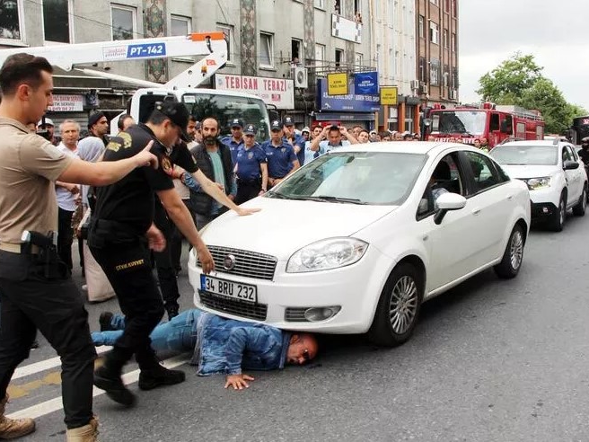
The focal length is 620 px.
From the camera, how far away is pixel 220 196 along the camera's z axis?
4771 mm

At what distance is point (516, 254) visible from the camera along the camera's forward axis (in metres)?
6.85

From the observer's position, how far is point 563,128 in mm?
71807

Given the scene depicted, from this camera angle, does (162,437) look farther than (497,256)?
No

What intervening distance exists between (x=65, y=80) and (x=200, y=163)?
28.0 ft

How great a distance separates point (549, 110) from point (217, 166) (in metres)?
73.2

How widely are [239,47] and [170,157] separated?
19.6 metres

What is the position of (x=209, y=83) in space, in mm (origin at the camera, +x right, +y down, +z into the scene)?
(-2826, -4589, 20538)

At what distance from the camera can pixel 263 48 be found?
81.3 feet

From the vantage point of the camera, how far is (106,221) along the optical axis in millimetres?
3545

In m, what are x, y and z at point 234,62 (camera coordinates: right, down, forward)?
(-2.16, -5.74, 22.35)

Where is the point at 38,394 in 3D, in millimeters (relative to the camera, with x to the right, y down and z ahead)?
(-1642, 1113, 3953)

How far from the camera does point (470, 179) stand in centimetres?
597

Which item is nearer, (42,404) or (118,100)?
(42,404)

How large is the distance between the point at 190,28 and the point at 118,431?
19.1 meters

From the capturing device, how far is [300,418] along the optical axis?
3.52 metres

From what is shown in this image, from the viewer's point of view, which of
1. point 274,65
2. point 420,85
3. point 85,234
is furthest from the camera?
point 420,85

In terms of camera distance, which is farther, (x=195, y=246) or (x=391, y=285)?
(x=391, y=285)

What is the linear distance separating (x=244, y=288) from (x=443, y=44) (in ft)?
161

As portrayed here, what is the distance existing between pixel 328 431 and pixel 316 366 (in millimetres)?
954

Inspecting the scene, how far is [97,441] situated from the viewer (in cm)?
326

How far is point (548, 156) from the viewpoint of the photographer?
1126 centimetres

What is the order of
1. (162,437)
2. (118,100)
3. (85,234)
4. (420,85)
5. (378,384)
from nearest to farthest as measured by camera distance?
(162,437)
(378,384)
(85,234)
(118,100)
(420,85)
